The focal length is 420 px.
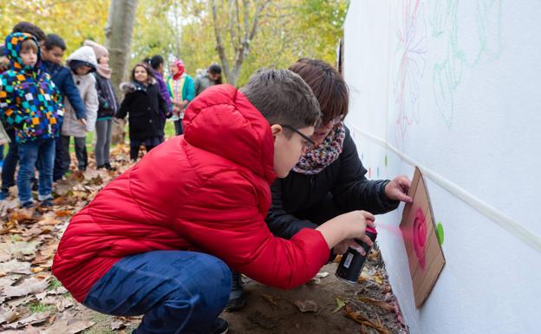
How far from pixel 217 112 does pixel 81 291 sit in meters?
0.76

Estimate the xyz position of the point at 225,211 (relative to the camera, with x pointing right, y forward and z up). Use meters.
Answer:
(-0.14, 1.29, -0.14)

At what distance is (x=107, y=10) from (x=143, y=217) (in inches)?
523

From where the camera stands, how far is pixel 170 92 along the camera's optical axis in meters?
7.09

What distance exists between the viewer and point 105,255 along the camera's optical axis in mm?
1359

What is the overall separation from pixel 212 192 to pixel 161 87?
4.93 m

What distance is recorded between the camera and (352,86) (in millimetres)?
4711

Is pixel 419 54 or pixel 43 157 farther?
pixel 43 157

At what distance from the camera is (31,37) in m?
3.45

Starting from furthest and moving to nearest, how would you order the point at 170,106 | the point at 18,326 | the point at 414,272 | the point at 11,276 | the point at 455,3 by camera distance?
the point at 170,106, the point at 11,276, the point at 18,326, the point at 414,272, the point at 455,3

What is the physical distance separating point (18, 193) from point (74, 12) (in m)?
11.2

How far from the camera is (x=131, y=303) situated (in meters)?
1.34

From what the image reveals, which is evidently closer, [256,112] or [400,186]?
[256,112]

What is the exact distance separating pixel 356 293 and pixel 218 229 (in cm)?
115

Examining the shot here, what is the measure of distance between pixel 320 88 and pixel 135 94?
14.5 ft

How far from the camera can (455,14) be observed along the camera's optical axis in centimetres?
125

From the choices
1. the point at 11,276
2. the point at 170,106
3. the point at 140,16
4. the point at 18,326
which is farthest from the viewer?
the point at 140,16

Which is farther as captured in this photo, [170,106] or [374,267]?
[170,106]

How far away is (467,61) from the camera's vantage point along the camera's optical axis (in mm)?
1132

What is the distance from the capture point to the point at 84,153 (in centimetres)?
541

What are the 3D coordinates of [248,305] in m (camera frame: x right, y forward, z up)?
(-0.11, 2.05, -0.68)

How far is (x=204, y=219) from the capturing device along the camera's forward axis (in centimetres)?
129

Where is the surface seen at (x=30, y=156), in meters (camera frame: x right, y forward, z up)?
(-2.08, 3.63, 0.09)
